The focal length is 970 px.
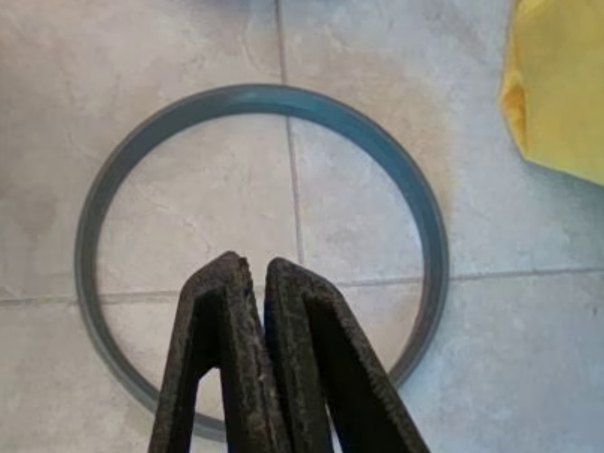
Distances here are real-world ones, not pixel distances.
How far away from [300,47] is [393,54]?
68 millimetres

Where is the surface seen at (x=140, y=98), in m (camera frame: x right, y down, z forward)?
(-0.120, -0.093, 0.705)

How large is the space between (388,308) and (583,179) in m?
0.17

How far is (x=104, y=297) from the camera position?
2.166 ft

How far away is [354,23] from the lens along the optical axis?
73.6 cm

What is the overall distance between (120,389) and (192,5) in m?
0.29

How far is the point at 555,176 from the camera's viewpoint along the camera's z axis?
0.72 metres

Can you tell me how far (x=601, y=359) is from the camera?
682mm

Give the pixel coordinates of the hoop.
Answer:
(258, 92)

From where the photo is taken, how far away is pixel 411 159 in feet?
2.28

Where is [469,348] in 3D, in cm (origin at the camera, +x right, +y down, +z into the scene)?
(11.3, 8.5, 67.4)

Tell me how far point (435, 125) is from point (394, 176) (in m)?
0.05

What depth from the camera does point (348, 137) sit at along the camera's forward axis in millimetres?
709

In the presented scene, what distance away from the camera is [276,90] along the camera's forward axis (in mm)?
706

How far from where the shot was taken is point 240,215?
2.256 ft
